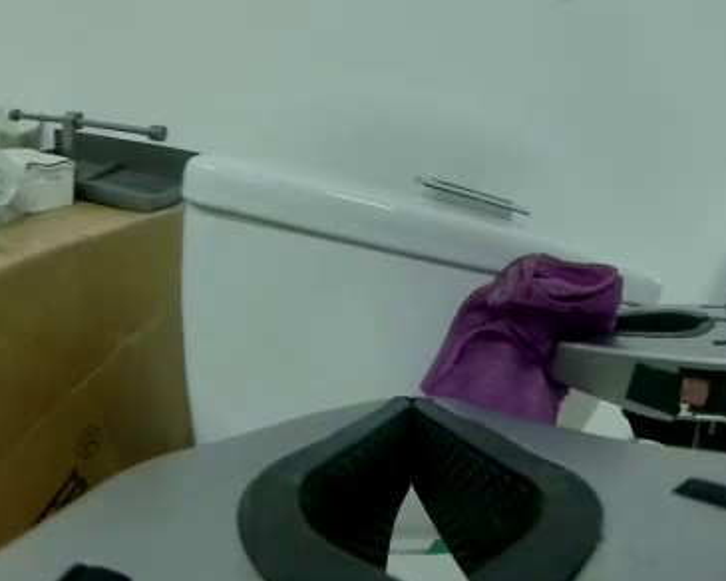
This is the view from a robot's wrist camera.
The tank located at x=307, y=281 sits 6.9 in from the camera.
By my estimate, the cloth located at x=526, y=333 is 5.6 in from the camera.
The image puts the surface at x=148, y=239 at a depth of 11.0 in.
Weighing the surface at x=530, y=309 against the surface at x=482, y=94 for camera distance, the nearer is the surface at x=530, y=309.
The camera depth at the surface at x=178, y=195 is 12.9 in.
